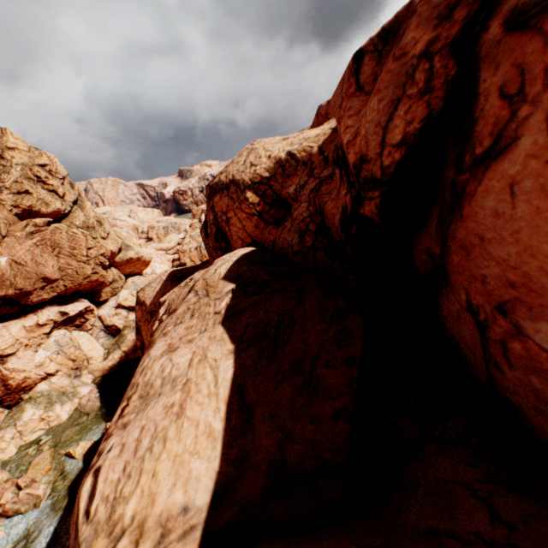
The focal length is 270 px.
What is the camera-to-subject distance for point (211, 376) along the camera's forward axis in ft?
27.0

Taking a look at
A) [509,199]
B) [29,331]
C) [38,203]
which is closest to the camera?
[509,199]

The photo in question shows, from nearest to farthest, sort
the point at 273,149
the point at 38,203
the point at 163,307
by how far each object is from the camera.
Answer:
the point at 163,307
the point at 273,149
the point at 38,203

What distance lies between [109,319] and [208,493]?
43.6m

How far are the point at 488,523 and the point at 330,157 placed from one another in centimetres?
1259

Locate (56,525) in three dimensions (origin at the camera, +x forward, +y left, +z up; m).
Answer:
(18.75, 14.91, -17.20)

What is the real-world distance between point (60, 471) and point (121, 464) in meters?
25.8

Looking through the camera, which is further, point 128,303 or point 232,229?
point 128,303

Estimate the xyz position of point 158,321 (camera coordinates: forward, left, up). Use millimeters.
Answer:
(14148, 5947, -2454)

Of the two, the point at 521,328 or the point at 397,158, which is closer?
the point at 521,328

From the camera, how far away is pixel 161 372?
9453 mm

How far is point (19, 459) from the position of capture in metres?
26.9

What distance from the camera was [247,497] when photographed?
6.18m

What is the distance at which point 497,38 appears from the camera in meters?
5.11

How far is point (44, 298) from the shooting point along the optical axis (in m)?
34.6

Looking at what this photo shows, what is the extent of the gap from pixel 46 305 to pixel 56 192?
15550 mm

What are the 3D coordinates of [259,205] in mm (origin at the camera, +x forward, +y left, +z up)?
(16312, 892, 4104)

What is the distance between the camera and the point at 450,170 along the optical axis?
7238mm

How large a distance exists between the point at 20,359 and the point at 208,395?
3524 cm

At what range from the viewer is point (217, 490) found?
6266 mm

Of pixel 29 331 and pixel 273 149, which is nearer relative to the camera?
pixel 273 149

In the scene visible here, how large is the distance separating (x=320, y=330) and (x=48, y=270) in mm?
39082

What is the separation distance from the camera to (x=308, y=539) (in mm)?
5688
